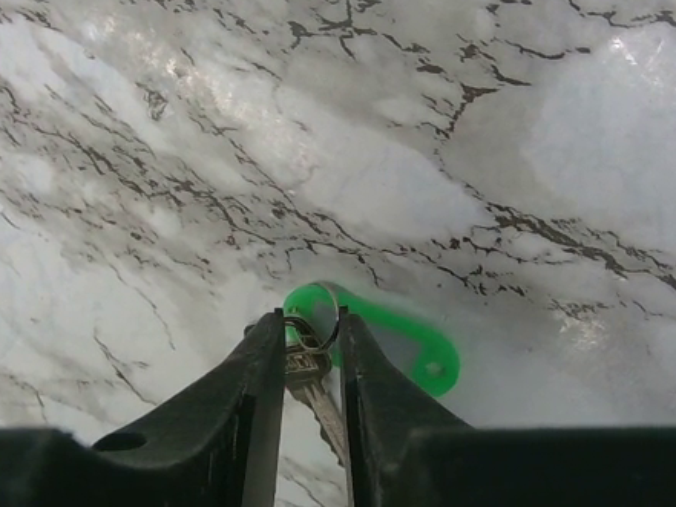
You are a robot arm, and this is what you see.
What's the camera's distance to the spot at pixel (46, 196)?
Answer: 17.4cm
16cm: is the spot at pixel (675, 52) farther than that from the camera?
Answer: no
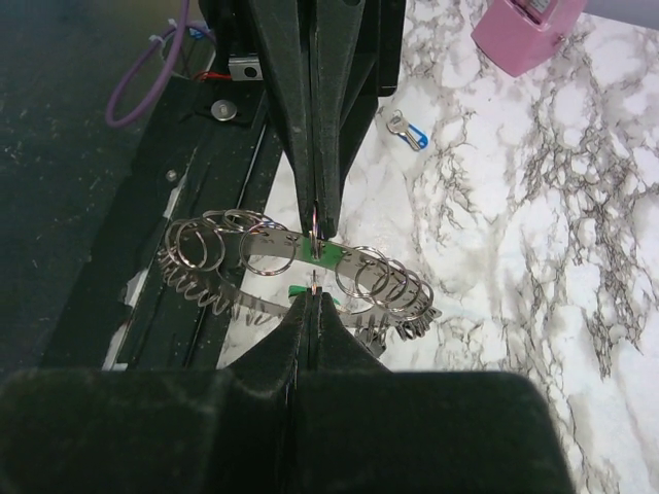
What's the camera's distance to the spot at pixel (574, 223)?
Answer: 46.9cm
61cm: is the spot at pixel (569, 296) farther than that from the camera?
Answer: no
